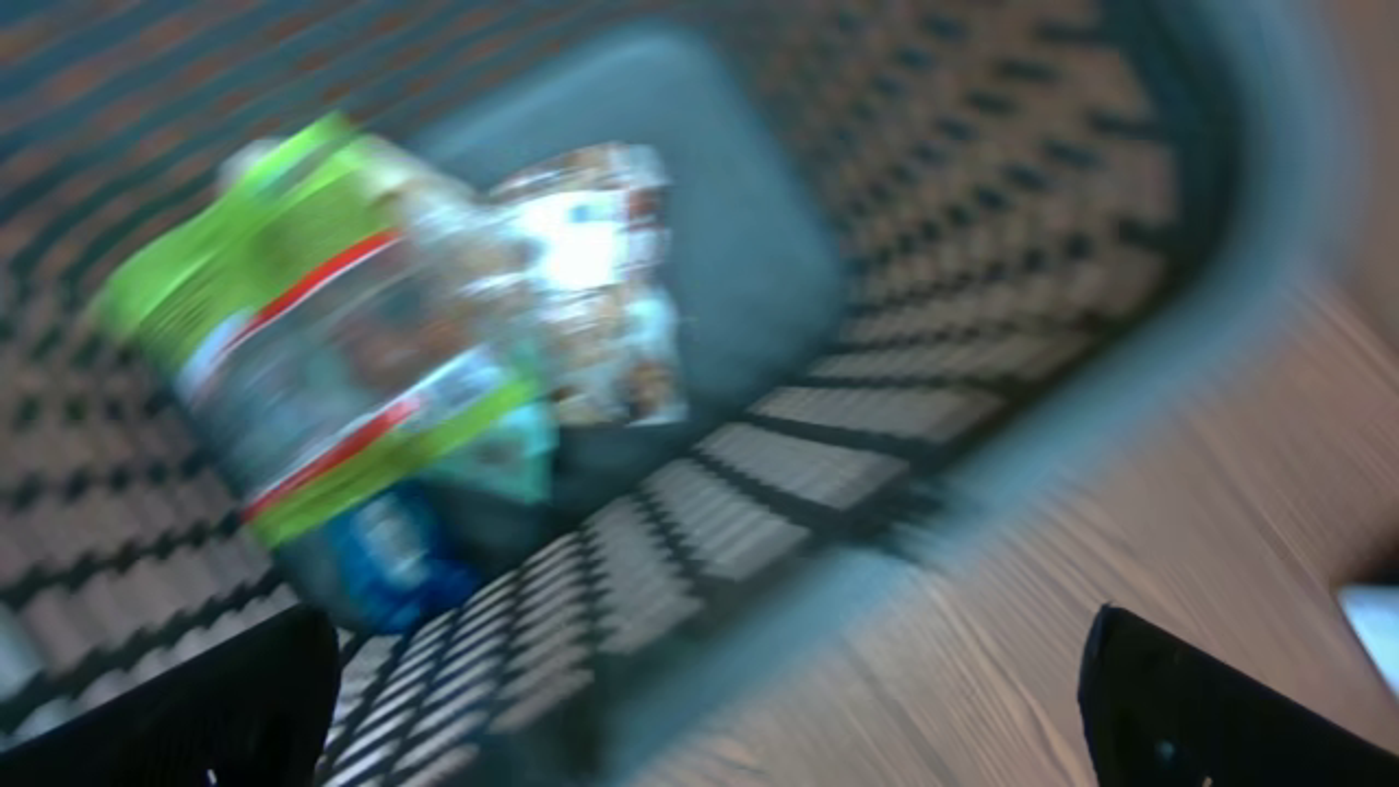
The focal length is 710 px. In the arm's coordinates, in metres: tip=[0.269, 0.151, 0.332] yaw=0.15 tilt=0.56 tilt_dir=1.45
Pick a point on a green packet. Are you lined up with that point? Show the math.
Green packet: pixel (285, 307)
Where the gripper would land: (611, 498)
Error right in the image ≈ -0.159 m
Error up in the image ≈ 0.093 m
Image right, in the arm's axes = (cos(yaw), sin(yaw)) = (cos(0.15), sin(0.15)) = (0.989, 0.149)
Image up, in the arm's axes = (-sin(yaw), cos(yaw)) = (-0.149, 0.989)
Move = error right · image right + error up · image up = -0.159 · (0.989, 0.149) + 0.093 · (-0.149, 0.989) = (-0.171, 0.068) m
New position = tip + move = (0.269, 0.151) + (-0.171, 0.068) = (0.098, 0.219) m
Length of the move = √((-0.171)² + 0.068²) = 0.184 m
Lined up (within 0.02 m)? 0.184 ≥ 0.02, so no
